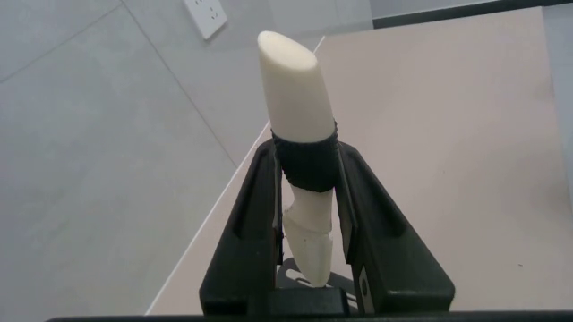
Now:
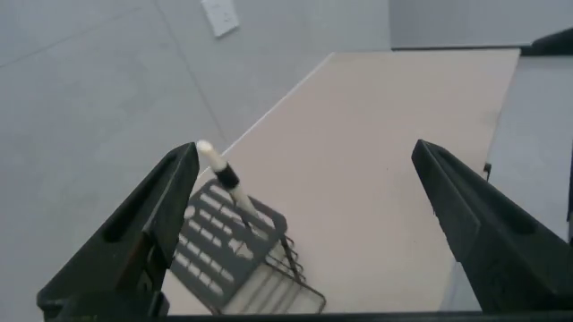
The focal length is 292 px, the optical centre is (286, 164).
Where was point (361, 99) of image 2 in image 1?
[378, 88]
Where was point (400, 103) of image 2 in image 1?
[427, 86]
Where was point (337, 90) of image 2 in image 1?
[345, 80]
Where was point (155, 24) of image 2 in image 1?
[127, 36]
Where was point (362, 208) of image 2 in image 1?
[437, 231]
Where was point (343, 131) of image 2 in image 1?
[373, 130]
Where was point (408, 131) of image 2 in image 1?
[452, 120]
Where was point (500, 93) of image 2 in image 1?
[542, 59]
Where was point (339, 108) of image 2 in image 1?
[357, 102]
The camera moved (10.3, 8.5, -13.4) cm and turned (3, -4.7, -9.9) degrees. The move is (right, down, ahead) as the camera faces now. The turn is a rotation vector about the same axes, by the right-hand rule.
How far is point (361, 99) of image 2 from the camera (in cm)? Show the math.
Match in image 1: (378, 88)
Lens distortion: small
With the camera's turn undone = (378, 88) rotated by (-3, 4.7, 9.9) degrees = (415, 121)
Parallax in x = 415 - 361 = 54 px
Pixels from centre = 415 - 286 = 129 px
Depth = (focal length * move right - pixels from centre * move ahead) / parallax = (292 * 10.3 - 129 * (-13.4)) / 54 = (3007.6 - (-1728.6)) / 54 = 4736.2 / 54 = 87.7 cm
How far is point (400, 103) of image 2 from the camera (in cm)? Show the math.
Match in image 1: (427, 86)
Lens distortion: small
With the camera's turn undone = (427, 86) rotated by (-3, 4.7, 9.9) degrees = (467, 127)
Parallax in x = 467 - 400 = 67 px
Pixels from centre = 467 - 286 = 181 px
Depth = (focal length * move right - pixels from centre * move ahead) / parallax = (292 * 10.3 - 181 * (-13.4)) / 67 = (3007.6 - (-2425.4)) / 67 = 5433 / 67 = 81.1 cm
